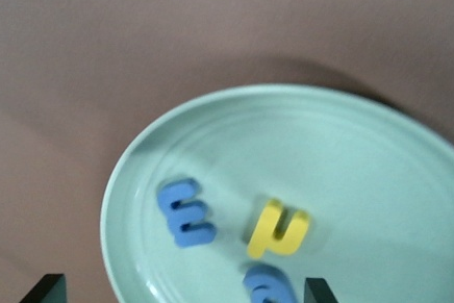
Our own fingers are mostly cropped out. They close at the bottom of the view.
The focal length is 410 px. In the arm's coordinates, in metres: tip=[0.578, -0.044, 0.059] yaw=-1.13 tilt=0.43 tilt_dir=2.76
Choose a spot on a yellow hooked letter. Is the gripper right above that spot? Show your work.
Yellow hooked letter: at (266, 229)
Where the gripper would land: (227, 220)
Error right in the image ≈ 0.022 m
Error up in the image ≈ 0.005 m (measured in the arm's xy plane; from this camera angle, the point appears below the landing spot)
Image right, in the arm's axes = (cos(yaw), sin(yaw)) = (cos(-1.13), sin(-1.13)) = (0.427, -0.904)
Image up, in the arm's axes = (-sin(yaw), cos(yaw)) = (0.904, 0.427)
Move = error right * image right + error up * image up = 0.022 * (0.427, -0.904) + 0.005 * (0.904, 0.427) = (0.014, -0.018) m
New position = tip + move = (0.578, -0.044) + (0.014, -0.018) = (0.592, -0.062) m
Length of the move = sqrt(0.014^2 + (-0.018)^2) = 0.023 m
Lined up (within 0.02 m)? 0.023 >= 0.02, so no
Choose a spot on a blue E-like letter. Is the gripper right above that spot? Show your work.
Blue E-like letter: at (185, 212)
Where the gripper would land: (227, 220)
Error right in the image ≈ -0.022 m
Error up in the image ≈ 0.006 m
Image right, in the arm's axes = (cos(yaw), sin(yaw)) = (cos(-1.13), sin(-1.13)) = (0.427, -0.904)
Image up, in the arm's axes = (-sin(yaw), cos(yaw)) = (0.904, 0.427)
Move = error right * image right + error up * image up = -0.022 * (0.427, -0.904) + 0.006 * (0.904, 0.427) = (-0.004, 0.022) m
New position = tip + move = (0.578, -0.044) + (-0.004, 0.022) = (0.574, -0.022) m
Length of the move = sqrt((-0.004)^2 + 0.022^2) = 0.022 m
Lined up (within 0.02 m)? 0.022 >= 0.02, so no
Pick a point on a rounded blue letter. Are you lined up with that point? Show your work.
Rounded blue letter: at (272, 292)
Where the gripper would land: (227, 220)
Error right in the image ≈ 0.027 m
Error up in the image ≈ -0.035 m
Image right, in the arm's axes = (cos(yaw), sin(yaw)) = (cos(-1.13), sin(-1.13)) = (0.427, -0.904)
Image up, in the arm's axes = (-sin(yaw), cos(yaw)) = (0.904, 0.427)
Move = error right * image right + error up * image up = 0.027 * (0.427, -0.904) + (-0.035) * (0.904, 0.427) = (-0.020, -0.039) m
New position = tip + move = (0.578, -0.044) + (-0.020, -0.039) = (0.558, -0.083) m
Length of the move = sqrt((-0.020)^2 + (-0.039)^2) = 0.044 m
Lined up (within 0.02 m)? 0.044 >= 0.02, so no
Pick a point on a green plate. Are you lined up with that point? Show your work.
Green plate: at (397, 160)
Where the gripper would land: (227, 220)
Error right in the image ≈ 0.077 m
Error up in the image ≈ 0.046 m
Image right, in the arm's axes = (cos(yaw), sin(yaw)) = (cos(-1.13), sin(-1.13)) = (0.427, -0.904)
Image up, in the arm's axes = (-sin(yaw), cos(yaw)) = (0.904, 0.427)
Move = error right * image right + error up * image up = 0.077 * (0.427, -0.904) + 0.046 * (0.904, 0.427) = (0.074, -0.050) m
New position = tip + move = (0.578, -0.044) + (0.074, -0.050) = (0.652, -0.094) m
Length of the move = sqrt(0.074^2 + (-0.050)^2) = 0.089 m
Lined up (within 0.02 m)? 0.089 >= 0.02, so no
